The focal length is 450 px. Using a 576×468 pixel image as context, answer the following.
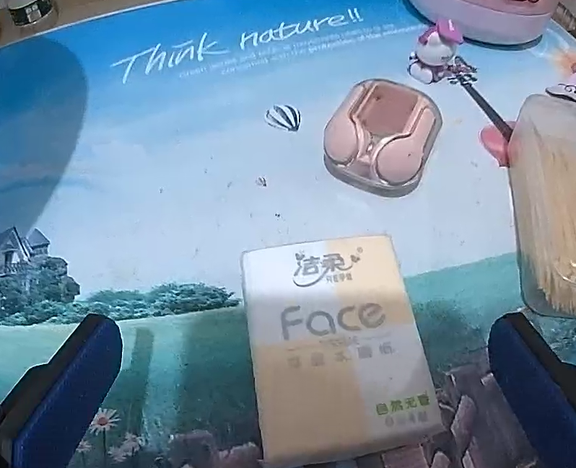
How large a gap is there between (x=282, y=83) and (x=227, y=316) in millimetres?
123

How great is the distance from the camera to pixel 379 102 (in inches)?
6.36

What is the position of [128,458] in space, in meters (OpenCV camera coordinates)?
(-0.048, 0.068, 0.116)

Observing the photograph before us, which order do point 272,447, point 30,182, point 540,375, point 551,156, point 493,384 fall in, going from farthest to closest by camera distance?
1. point 30,182
2. point 551,156
3. point 493,384
4. point 272,447
5. point 540,375

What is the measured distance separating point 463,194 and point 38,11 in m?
1.542

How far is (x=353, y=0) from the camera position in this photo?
10.38 inches

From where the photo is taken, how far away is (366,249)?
0.432 ft

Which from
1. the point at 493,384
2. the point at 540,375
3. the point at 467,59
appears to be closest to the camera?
the point at 540,375

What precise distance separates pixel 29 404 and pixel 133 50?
0.715 feet

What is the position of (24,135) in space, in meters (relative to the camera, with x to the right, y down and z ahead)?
(-0.137, -0.048, 0.197)

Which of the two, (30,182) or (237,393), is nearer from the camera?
(237,393)

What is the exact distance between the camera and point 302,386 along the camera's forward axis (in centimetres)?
10.8

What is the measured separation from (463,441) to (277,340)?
0.065m

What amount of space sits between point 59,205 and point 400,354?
5.73 inches

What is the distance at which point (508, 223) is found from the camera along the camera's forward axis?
160mm

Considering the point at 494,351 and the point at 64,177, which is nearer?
the point at 494,351

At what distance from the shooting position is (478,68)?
219 millimetres

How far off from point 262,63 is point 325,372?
0.170m

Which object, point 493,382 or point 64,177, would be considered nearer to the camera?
point 493,382

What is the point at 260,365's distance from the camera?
0.112 meters

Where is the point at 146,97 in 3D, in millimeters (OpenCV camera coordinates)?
(-72, -67, 208)

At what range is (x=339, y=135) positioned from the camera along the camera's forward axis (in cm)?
16.0

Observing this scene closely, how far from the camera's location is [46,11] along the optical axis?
121.3 cm
